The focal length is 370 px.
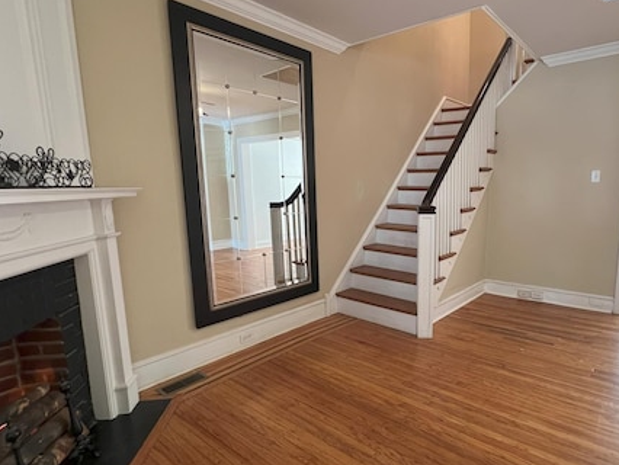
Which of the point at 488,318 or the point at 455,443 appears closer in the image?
the point at 455,443

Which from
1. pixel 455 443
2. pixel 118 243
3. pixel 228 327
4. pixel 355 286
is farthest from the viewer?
pixel 355 286

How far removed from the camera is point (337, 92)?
3524mm

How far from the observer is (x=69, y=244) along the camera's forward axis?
6.36 ft

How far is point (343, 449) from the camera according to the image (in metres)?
1.78

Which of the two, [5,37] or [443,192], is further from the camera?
[443,192]

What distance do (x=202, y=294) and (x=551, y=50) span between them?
3834 mm

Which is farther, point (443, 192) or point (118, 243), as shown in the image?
point (443, 192)

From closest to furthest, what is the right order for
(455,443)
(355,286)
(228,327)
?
(455,443) → (228,327) → (355,286)

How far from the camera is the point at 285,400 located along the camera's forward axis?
2.27 meters

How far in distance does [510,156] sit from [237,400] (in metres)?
3.71

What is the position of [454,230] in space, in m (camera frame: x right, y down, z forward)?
(1.51, -0.02, 3.55)

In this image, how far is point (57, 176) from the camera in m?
1.92

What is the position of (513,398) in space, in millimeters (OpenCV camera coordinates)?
(1261, 1025, 2019)

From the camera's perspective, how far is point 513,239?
12.8 ft

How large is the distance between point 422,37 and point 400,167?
166 centimetres

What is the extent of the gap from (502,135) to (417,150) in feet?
3.27

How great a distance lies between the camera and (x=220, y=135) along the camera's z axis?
9.26 feet

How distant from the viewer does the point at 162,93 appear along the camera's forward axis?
248cm

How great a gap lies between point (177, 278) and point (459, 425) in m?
2.00

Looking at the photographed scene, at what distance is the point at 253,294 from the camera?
3.06 meters

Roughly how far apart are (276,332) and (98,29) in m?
2.35

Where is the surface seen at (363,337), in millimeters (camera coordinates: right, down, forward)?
(499, 922, 3099)
